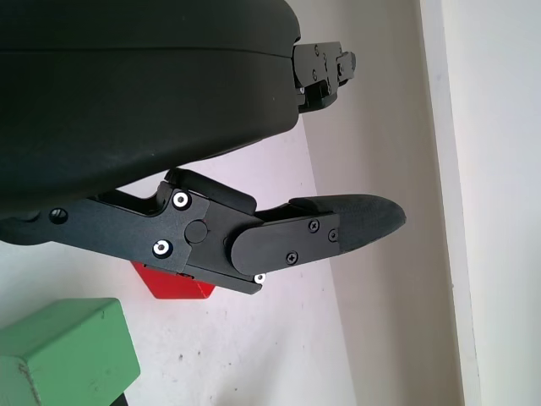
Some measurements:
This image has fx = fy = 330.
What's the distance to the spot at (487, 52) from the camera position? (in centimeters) It's 46 centimeters away.
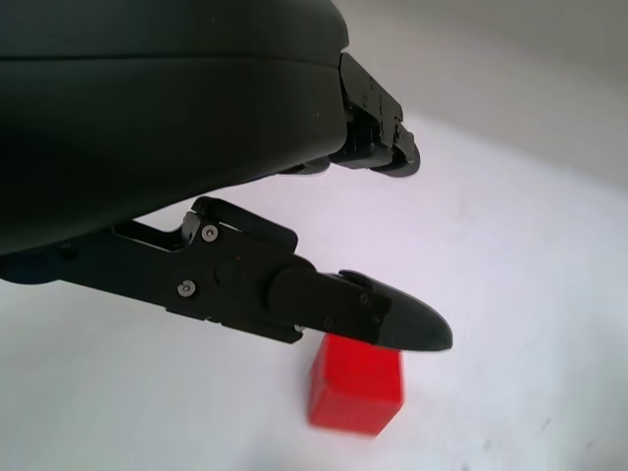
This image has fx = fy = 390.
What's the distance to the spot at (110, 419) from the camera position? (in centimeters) It's 23 centimeters away.
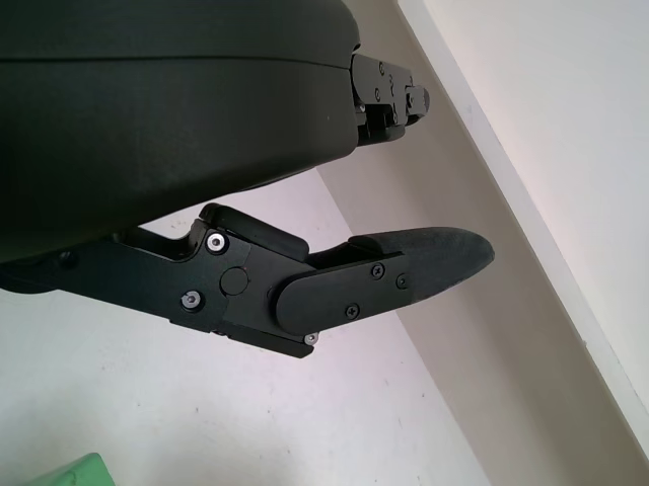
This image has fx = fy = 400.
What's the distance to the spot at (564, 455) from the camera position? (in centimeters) It's 62 centimeters away.
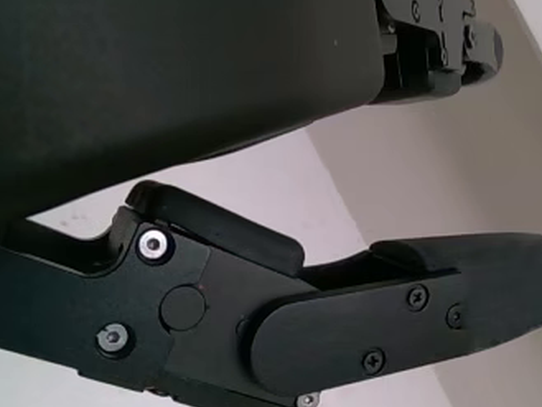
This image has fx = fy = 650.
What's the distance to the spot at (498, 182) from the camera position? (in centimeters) It's 55 centimeters away.
